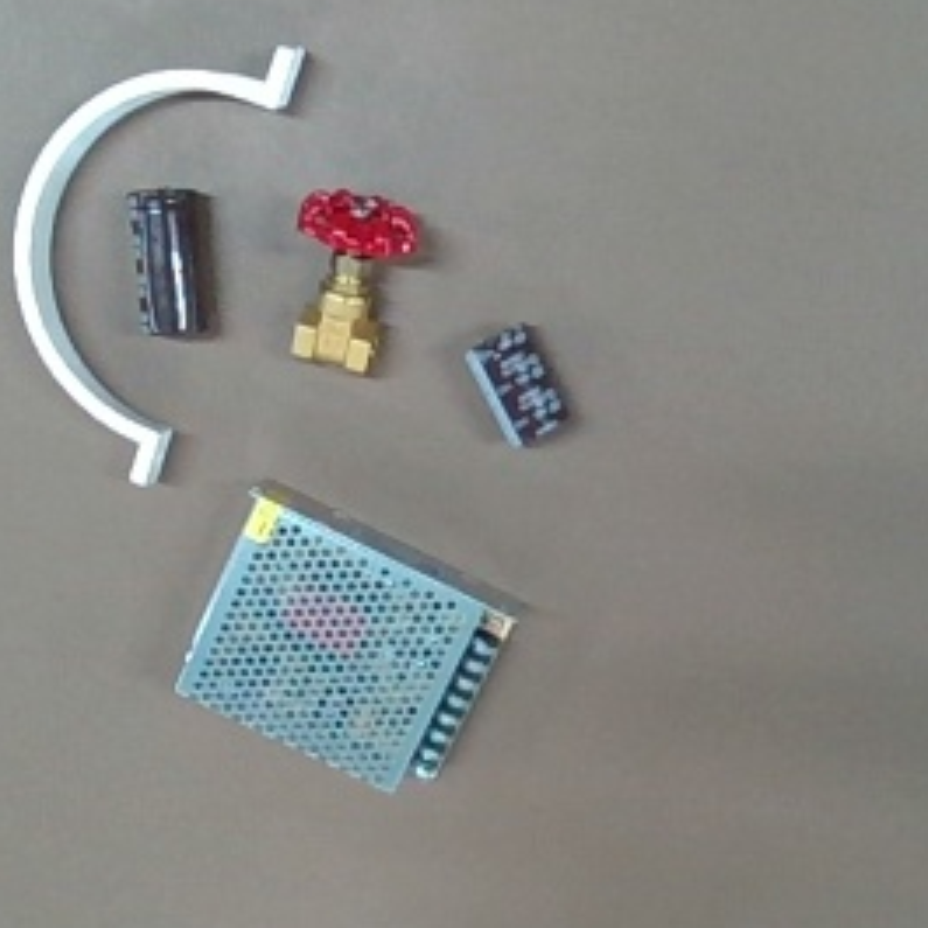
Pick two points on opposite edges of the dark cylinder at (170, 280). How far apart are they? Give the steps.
True size ≈ 6.2 cm
Edges: (163, 192), (176, 338)
Apparent size = √((176 - 163)² + (338 - 192)²) = 147 px
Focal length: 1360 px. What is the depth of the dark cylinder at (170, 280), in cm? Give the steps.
Depth = focal length × true size / apparent size = 1360 × 6.2 / 147 = 57.4 cm
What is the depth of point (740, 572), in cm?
61.5
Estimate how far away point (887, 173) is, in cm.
57.4
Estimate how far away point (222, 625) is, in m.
0.60
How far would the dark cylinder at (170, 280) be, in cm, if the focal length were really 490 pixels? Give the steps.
Depth = focal length × true size / apparent size = 490 × 6.2 / 147 = 20.7 cm
